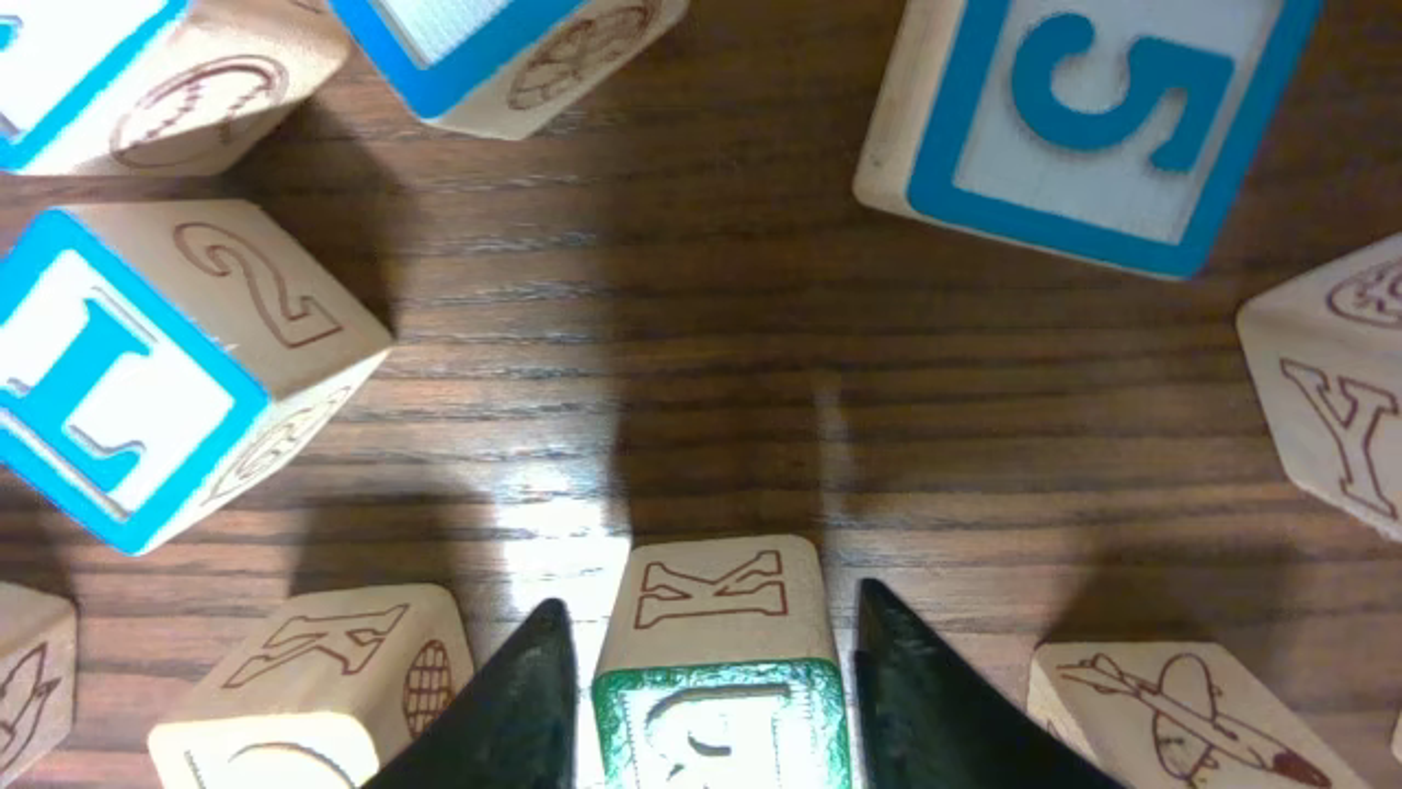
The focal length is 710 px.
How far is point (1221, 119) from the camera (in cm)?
6.3
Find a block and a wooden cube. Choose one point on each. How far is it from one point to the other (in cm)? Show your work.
Block: pixel (717, 680), depth ≈ 8.2 cm
Wooden cube: pixel (191, 347), depth ≈ 7.6 cm
Gap in the image plane ≈ 6.8 cm
Depth gap = 8.2 - 7.6 = 0.6 cm
Distance = sqrt(gap in the image plane^2 + depth gap^2) = sqrt(6.8^2 + 0.6^2) = 6.8 cm
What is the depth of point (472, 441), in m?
0.109
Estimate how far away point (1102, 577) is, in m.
0.110
